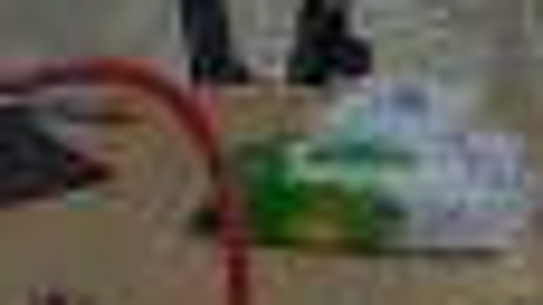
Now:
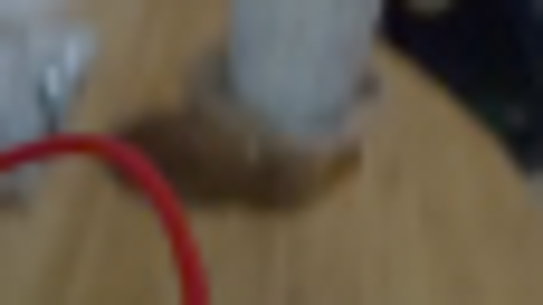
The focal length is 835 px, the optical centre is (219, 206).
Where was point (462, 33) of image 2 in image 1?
out of view
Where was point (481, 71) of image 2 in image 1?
out of view
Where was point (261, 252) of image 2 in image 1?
out of view
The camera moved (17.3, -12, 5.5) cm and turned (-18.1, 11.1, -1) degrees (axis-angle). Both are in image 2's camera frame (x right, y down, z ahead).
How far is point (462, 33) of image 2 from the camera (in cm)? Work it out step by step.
Match in image 1: out of view, so can't triangulate
Depth ≈ 205.7 cm
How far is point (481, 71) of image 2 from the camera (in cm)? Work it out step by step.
Match in image 1: out of view, so can't triangulate
Depth ≈ 208.7 cm
